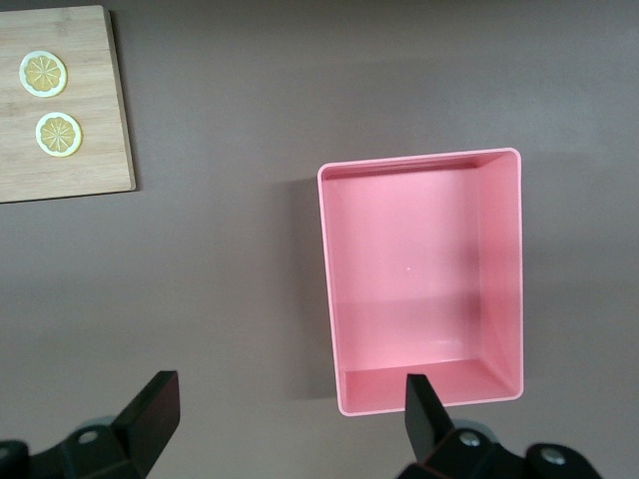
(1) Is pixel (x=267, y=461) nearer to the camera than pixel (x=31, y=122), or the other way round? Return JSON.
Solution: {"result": "pixel (x=31, y=122)"}
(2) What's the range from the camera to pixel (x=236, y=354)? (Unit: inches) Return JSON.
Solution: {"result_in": 23.1}
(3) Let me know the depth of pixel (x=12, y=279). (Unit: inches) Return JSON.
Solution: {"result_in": 22.0}
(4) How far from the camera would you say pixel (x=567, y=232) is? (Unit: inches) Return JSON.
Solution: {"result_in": 22.4}
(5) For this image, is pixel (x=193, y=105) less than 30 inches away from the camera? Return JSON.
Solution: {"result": true}
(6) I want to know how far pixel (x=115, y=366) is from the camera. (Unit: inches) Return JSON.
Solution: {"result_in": 23.0}
